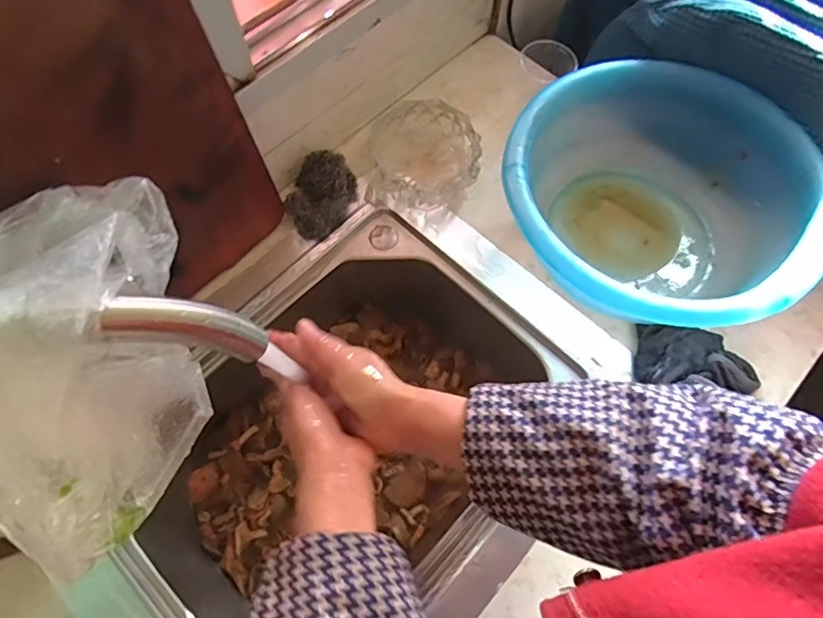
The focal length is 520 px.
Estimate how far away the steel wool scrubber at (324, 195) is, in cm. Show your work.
Edges: (342, 154), (303, 238)
Real size: about 11.0 cm
Apparent size = sqrt((342 - 303)^2 + (238 - 154)^2) = 93 px
Distance from the camera = focal length * real size / apparent size = 520 * 11.0 / 93 = 61.5 cm
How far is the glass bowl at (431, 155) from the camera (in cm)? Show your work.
Edges: (369, 152), (481, 152)
Real size: about 13.9 cm
Apparent size = 481 - 369 = 112 px
Distance from the camera = focal length * real size / apparent size = 520 * 13.9 / 112 = 64.5 cm
